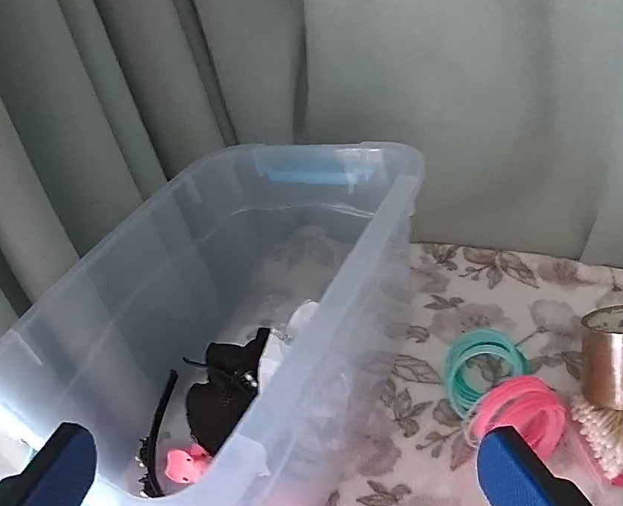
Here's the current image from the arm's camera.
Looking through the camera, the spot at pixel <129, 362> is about 0.33 m away.
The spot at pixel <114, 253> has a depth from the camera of 0.32 m.
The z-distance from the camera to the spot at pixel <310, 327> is 0.20 m.
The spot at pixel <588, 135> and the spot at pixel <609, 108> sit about 0.04 m from each other.
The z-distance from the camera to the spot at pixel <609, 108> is 0.30 m.
